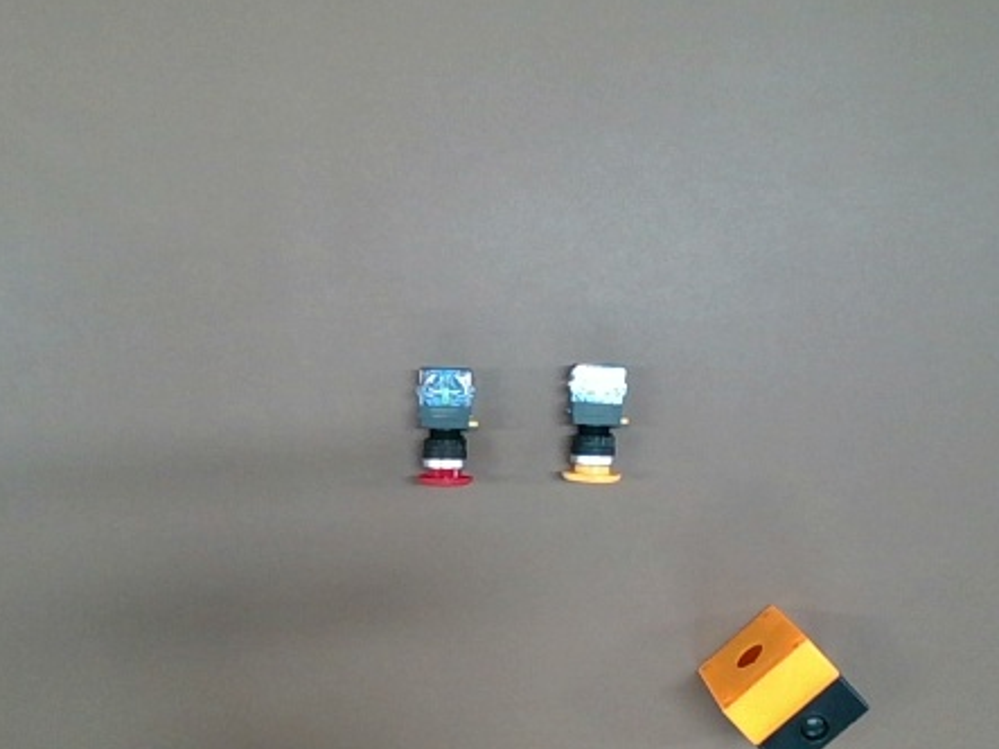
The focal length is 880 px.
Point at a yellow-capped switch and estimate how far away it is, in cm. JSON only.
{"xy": [779, 689], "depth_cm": 55.0}
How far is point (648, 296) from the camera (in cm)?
57.7
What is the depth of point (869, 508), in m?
0.604
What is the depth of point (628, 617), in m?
0.619
